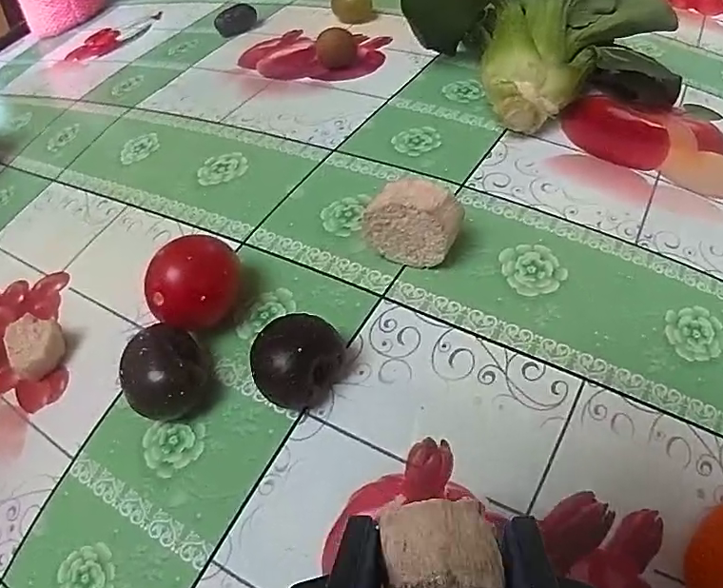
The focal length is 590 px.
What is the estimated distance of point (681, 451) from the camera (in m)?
0.139

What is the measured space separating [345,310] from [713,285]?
0.409 ft

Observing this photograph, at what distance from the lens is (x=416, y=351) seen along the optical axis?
17.1 centimetres

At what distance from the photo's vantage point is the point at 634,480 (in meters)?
0.136

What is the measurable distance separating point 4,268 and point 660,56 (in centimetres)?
35.1

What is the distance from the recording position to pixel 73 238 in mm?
230

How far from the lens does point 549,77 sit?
0.221 metres

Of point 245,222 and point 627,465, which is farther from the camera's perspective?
point 245,222

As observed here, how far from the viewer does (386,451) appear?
15.1 cm

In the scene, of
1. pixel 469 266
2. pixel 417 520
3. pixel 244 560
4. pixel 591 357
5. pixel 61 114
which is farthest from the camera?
pixel 61 114

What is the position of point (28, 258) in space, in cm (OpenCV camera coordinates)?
(-14.7, -2.0, 22.7)

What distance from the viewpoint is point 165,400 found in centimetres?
15.4

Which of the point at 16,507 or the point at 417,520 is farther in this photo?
the point at 16,507

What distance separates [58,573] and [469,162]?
0.204 metres

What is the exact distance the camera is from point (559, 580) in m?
0.086

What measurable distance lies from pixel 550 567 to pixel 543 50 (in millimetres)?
205

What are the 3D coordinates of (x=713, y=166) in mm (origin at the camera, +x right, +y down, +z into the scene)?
(149, -61, 217)

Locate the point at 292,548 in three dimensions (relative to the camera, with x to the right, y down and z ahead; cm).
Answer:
(-1.9, 6.3, 13.7)

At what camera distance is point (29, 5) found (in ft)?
1.353

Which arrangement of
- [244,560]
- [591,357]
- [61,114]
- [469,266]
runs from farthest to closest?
[61,114], [469,266], [591,357], [244,560]

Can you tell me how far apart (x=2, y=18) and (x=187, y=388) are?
2.295 metres

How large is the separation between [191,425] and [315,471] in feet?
0.135
